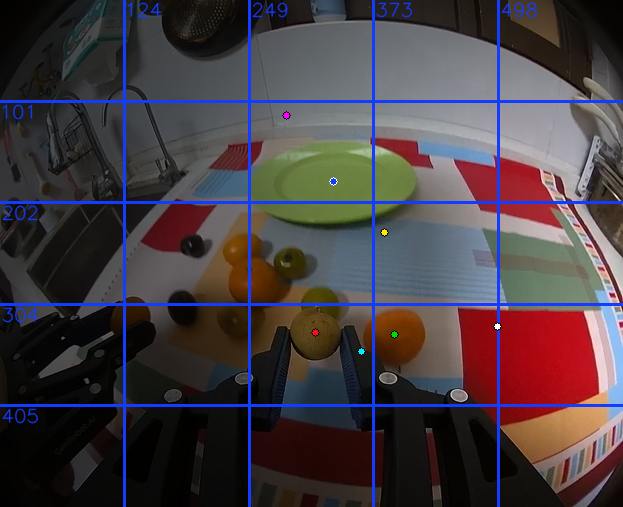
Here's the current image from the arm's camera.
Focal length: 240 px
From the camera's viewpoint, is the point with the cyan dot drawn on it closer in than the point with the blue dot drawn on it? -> Yes.
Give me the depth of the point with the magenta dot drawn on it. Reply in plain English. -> 38.9 cm from the camera.
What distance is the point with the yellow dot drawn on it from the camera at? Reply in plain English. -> I'd say 23.4 cm.
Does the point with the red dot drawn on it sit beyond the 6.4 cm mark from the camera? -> Yes.
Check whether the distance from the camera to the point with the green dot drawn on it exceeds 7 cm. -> Yes.
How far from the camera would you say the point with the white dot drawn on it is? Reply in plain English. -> Around 15.1 cm.
